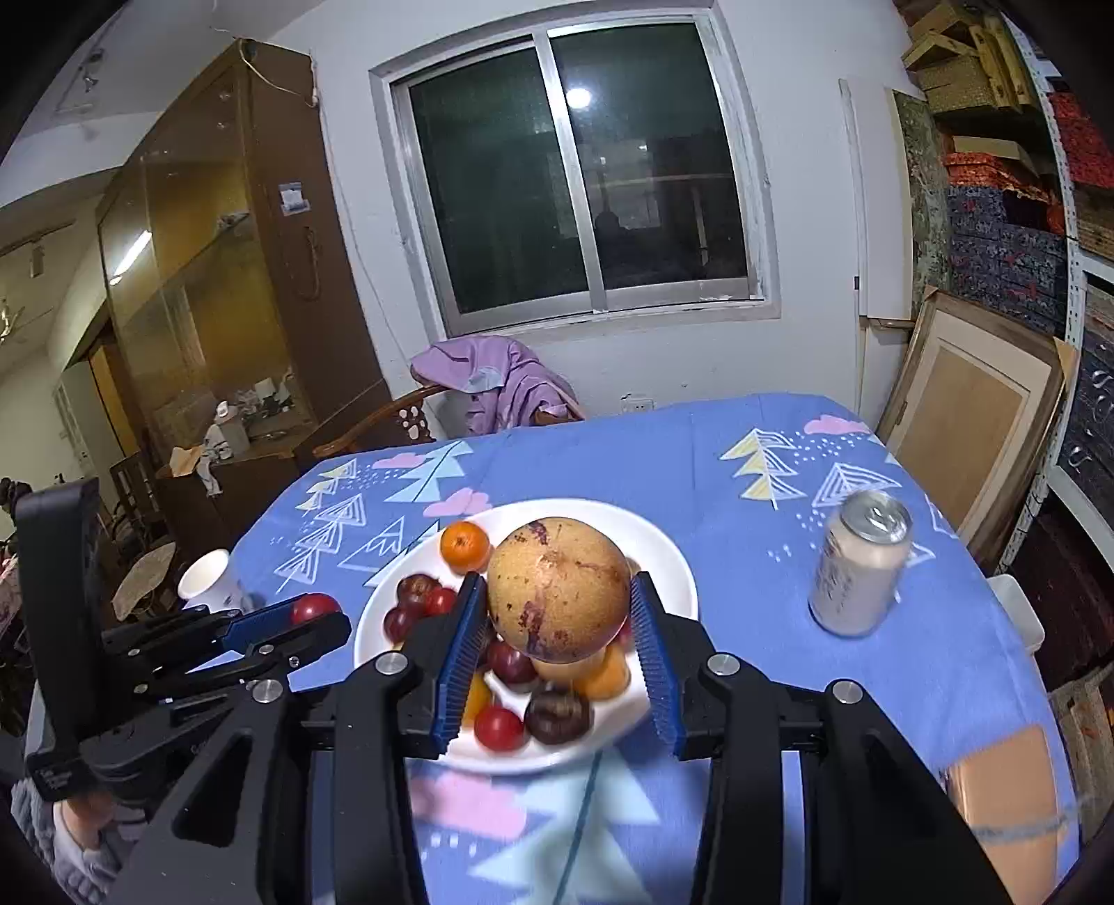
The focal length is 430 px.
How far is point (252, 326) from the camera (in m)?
1.118
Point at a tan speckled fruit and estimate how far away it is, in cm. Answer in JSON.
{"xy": [558, 583], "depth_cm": 11.1}
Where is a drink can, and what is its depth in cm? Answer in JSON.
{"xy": [868, 539], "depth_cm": 20.7}
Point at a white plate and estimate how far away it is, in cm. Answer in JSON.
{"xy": [628, 529], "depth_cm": 35.3}
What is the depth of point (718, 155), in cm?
102.1
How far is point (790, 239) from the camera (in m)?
1.019
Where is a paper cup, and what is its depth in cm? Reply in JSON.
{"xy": [218, 583], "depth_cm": 31.0}
